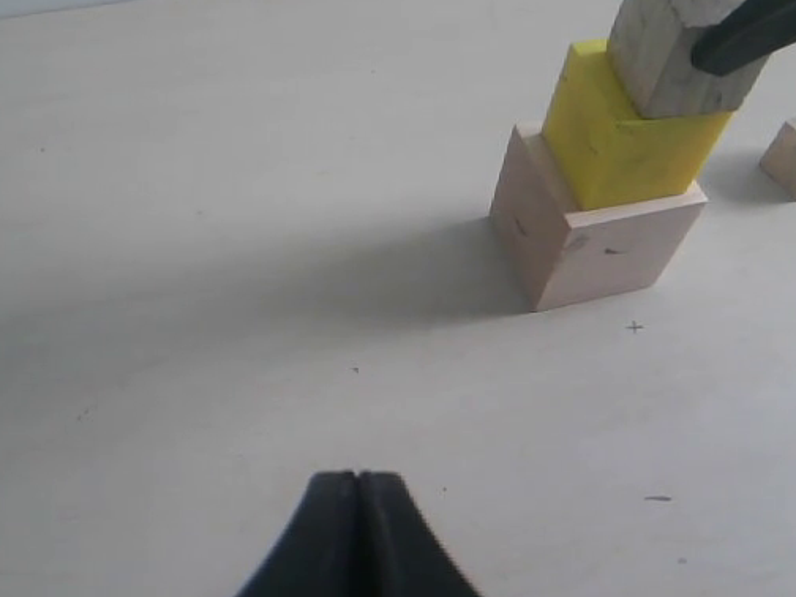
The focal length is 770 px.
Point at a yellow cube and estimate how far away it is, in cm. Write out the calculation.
Location: (619, 157)
Endpoints: (553, 102), (692, 180)
Span in pixels = sqrt((692 - 553)^2 + (180 - 102)^2) = 159 px
Real span: about 8.2 cm
Distance from the camera = focal length * real span / span in pixels = 770 * 8.2 / 159 = 39.7 cm
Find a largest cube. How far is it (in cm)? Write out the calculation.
Location: (574, 256)
Endpoints: (493, 204), (667, 265)
Span in pixels = sqrt((667 - 493)^2 + (265 - 204)^2) = 184 px
Real span: about 10.8 cm
Distance from the camera = focal length * real span / span in pixels = 770 * 10.8 / 184 = 45.2 cm
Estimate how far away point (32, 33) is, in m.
0.591
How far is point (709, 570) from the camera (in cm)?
38.4
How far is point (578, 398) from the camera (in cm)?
43.4
